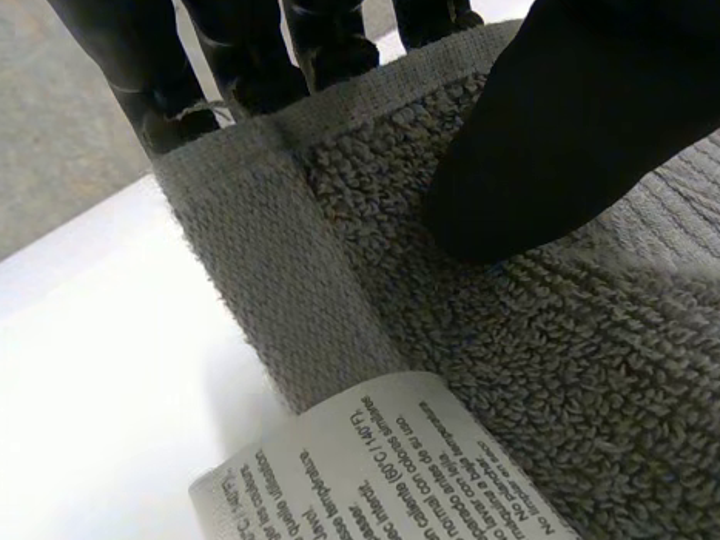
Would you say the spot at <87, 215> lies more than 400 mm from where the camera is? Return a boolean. true
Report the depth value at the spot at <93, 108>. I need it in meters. 0.521 m or so.
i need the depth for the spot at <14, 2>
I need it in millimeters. It's about 477 mm away.
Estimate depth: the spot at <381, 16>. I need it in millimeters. It's 581 mm away.
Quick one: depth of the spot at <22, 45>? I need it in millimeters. It's roughly 488 mm from the lens.
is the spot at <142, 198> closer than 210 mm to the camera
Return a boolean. false
